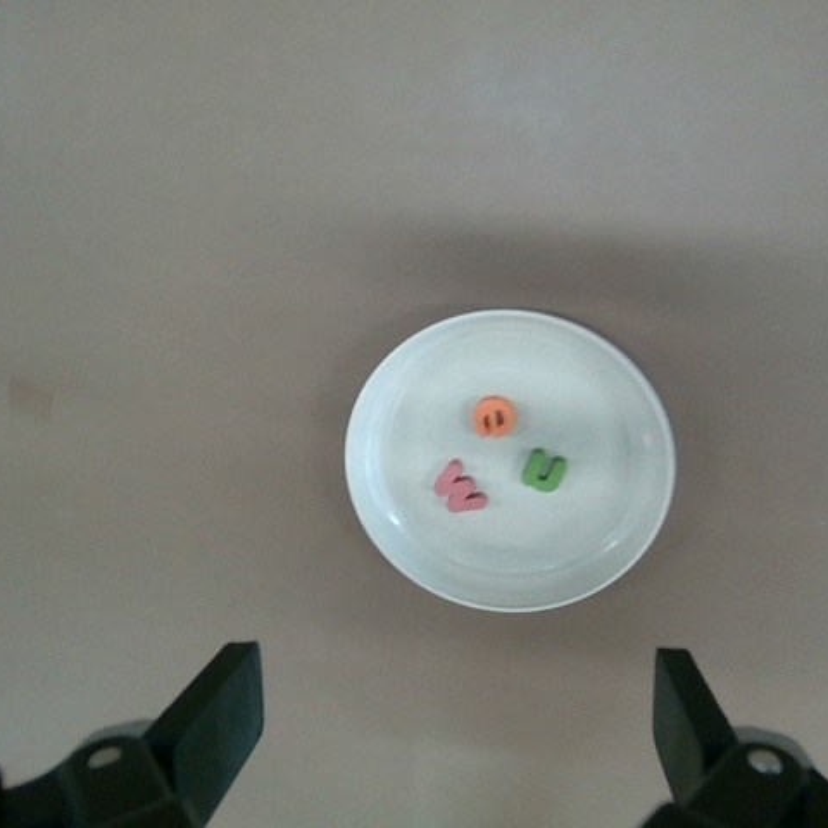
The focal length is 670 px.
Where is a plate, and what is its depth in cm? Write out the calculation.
Pixel: (535, 551)
Endpoints: (345, 461), (673, 461)
Size in pixels = 673 − 345 = 328 px
Actual size ≈ 19.8 cm
Distance from the camera = focal length × actual size ÷ size in pixels = 670 × 19.8 ÷ 328 = 40.4 cm
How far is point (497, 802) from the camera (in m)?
0.524
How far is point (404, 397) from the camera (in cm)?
41.2
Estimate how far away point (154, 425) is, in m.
0.442
